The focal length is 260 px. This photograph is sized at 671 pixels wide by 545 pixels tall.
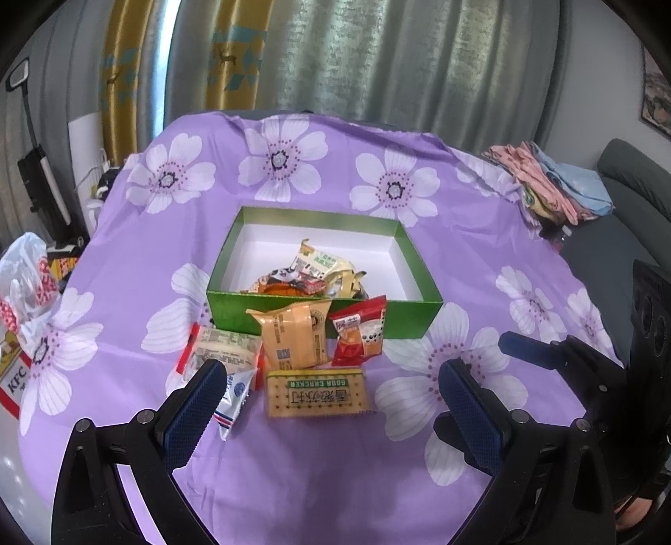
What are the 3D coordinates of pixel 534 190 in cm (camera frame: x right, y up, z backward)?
(61.4, 26.4, -60.8)

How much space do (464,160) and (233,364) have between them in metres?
0.711

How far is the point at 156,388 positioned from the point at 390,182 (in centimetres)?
64.4

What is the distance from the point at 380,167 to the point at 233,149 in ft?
1.211

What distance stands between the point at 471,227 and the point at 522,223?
0.258 meters

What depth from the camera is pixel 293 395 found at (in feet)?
0.756

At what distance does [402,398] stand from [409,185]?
0.541 meters

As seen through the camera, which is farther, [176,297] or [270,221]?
[270,221]

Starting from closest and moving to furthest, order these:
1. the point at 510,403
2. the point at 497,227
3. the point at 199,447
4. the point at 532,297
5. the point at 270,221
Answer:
1. the point at 199,447
2. the point at 510,403
3. the point at 270,221
4. the point at 532,297
5. the point at 497,227

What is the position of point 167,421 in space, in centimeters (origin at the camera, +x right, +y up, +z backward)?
(-5.3, -4.6, -5.9)

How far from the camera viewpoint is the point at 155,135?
76.6 cm

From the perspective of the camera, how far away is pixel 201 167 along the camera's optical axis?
55.4 centimetres

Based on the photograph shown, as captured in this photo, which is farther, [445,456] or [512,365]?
[512,365]

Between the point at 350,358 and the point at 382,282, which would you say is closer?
the point at 350,358

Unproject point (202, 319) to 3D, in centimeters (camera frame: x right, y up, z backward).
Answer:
(-16.9, -5.8, -29.8)

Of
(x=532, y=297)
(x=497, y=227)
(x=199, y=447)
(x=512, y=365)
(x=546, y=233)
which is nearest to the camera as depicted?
(x=199, y=447)

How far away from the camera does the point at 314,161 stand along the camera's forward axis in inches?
23.51

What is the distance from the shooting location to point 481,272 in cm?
48.6

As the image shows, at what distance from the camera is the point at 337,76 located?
2.710 ft

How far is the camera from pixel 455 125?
0.985 metres

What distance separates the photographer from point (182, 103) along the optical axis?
0.751 metres

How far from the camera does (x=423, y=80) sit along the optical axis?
84.3 cm

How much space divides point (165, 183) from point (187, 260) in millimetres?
330
